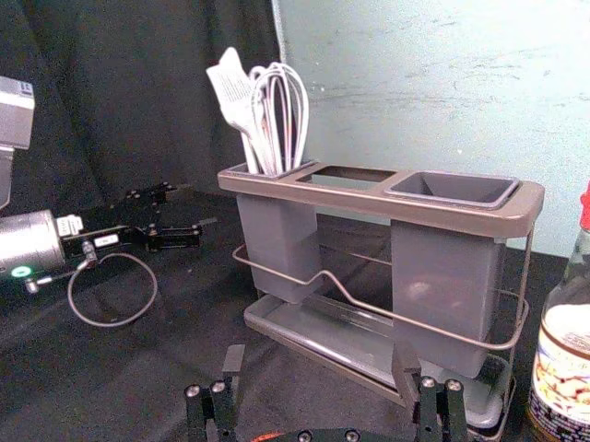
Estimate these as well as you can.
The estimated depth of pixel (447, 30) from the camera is 65.5 cm.
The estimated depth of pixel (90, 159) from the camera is 73.9 cm.
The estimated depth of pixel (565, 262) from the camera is 40.7 cm.
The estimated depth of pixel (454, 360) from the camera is 23.4 cm.
